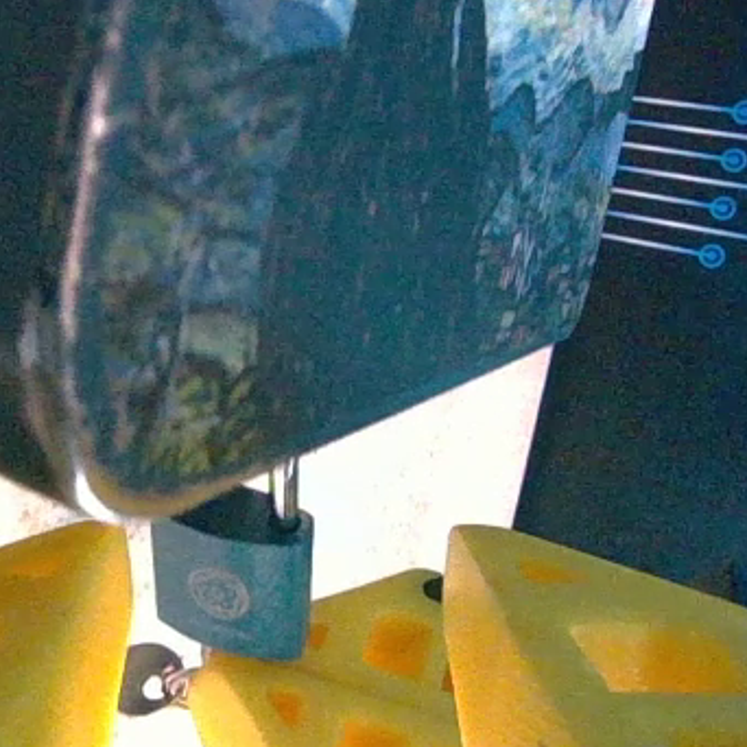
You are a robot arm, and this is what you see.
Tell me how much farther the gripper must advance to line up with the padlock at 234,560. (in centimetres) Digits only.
2.1
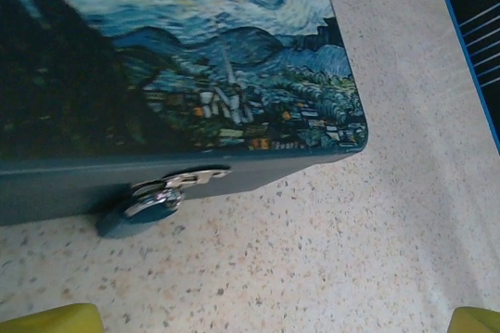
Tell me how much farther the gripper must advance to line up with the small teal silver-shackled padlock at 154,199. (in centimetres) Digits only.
3.9
